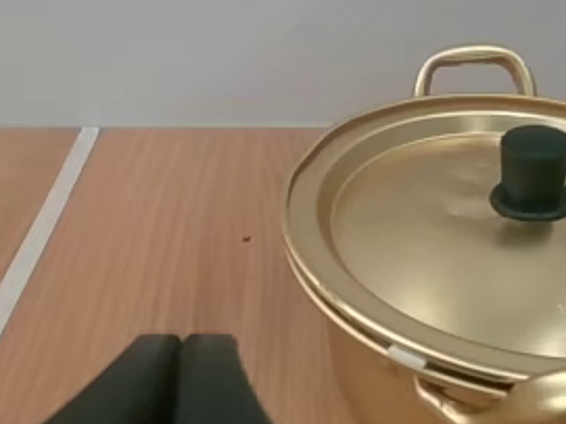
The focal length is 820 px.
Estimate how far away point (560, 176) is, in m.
0.262
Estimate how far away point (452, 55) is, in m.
0.356
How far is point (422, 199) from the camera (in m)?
0.286
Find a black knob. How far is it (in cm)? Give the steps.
Pixel: (533, 174)
Endpoints: (531, 126), (531, 220)
Span in the image = 220 − 126 = 94 px
Real span ≈ 3.1 cm
Distance = focal length × real span / span in the image = 820 × 3.1 / 94 = 27.0 cm
